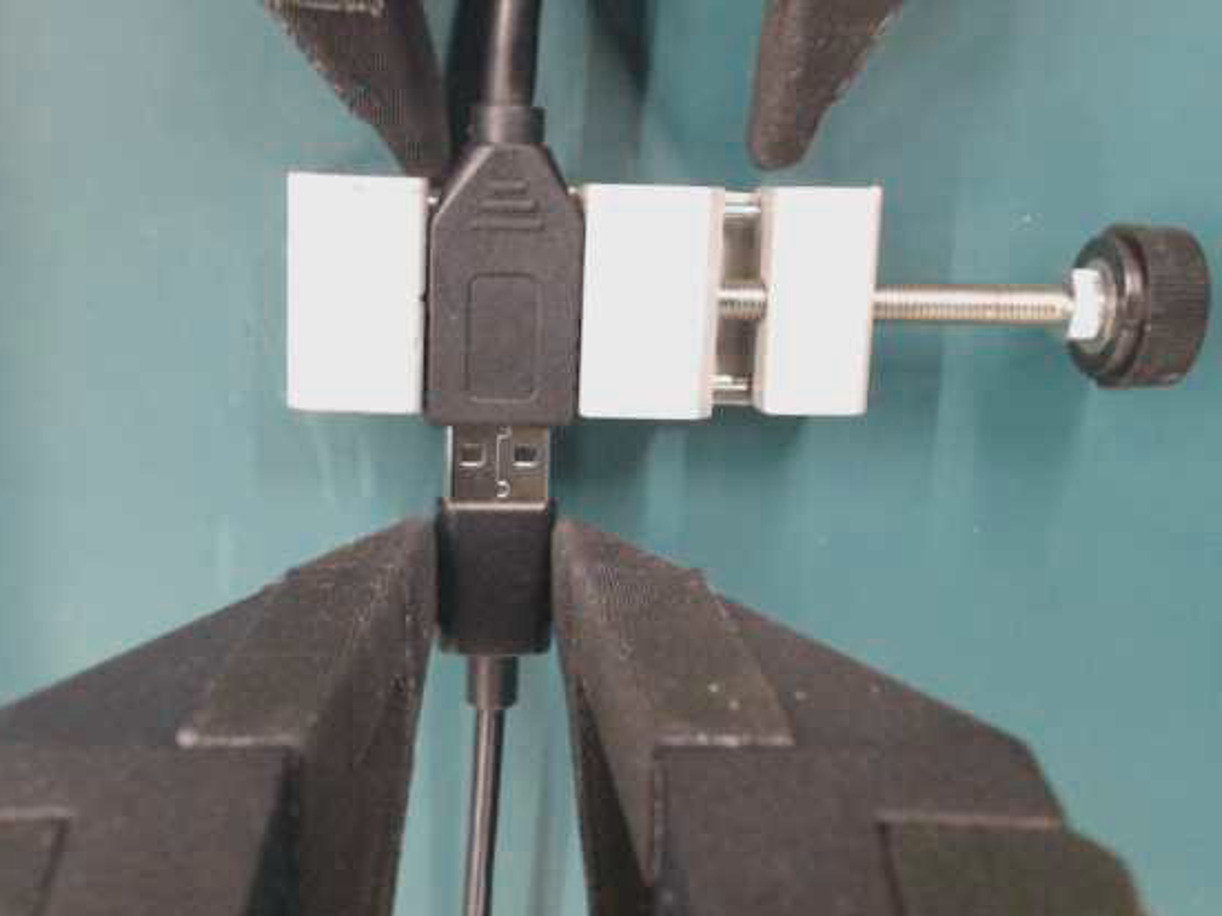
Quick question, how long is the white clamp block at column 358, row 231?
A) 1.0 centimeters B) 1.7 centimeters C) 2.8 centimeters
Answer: C
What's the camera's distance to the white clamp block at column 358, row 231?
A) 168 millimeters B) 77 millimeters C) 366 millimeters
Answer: A
